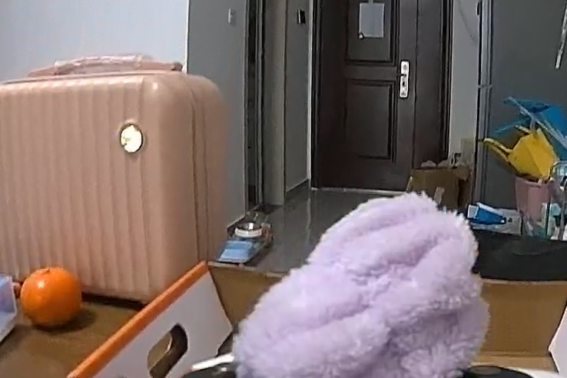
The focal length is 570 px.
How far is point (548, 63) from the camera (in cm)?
283.1
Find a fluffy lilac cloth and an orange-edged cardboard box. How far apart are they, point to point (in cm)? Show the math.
Fluffy lilac cloth: pixel (353, 349), depth ~ 9.5 cm
Orange-edged cardboard box: pixel (549, 332), depth ~ 47.0 cm
Offset in the image plane ~ 18.7 cm
Depth offset = 47.0 - 9.5 = 37.5 cm
Straight-line distance = sqrt(offset in the image plane**2 + depth offset**2) = sqrt(18.7**2 + 37.5**2) = 41.9 cm
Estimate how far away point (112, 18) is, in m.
2.698
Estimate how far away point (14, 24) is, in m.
2.807
